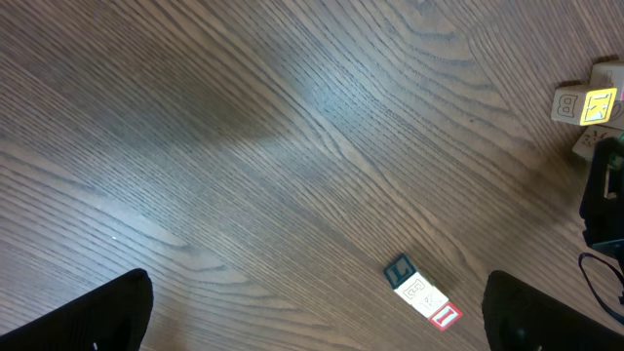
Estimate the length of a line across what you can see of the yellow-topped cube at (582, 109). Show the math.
Actual size ≈ 3.4 cm
Edge pixels: (581, 125), (585, 85)
Size in the image = √((585 − 581)² + (125 − 85)²) = 40 px
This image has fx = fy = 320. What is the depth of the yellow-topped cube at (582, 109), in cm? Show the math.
Depth = focal length × actual size / size in the image = 320 × 3.4 / 40 = 27.2 cm
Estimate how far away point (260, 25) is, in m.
0.228
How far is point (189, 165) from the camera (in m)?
0.255
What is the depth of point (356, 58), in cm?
24.8
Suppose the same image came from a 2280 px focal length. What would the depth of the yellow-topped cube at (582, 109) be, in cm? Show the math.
Depth = focal length × actual size / size in the image = 2280 × 3.4 / 40 = 193.8 cm
